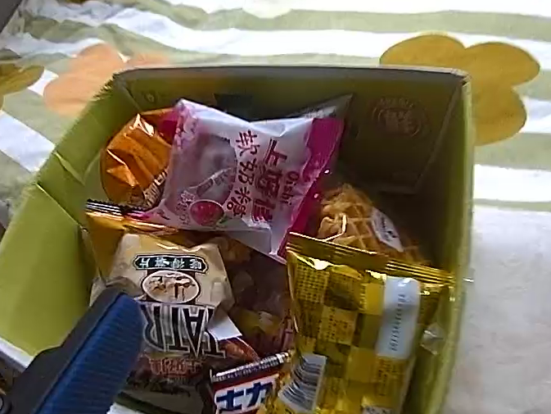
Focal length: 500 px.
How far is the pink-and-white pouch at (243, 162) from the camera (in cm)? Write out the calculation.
True size ≈ 9.5 cm
Edges: (171, 142), (314, 183)
Size in pixels = √((314 - 171)² + (183 - 142)²) = 149 px
Depth = focal length × true size / size in pixels = 500 × 9.5 / 149 = 31.9 cm
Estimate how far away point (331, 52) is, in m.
0.88
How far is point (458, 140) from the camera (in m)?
0.31
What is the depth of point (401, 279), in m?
0.26
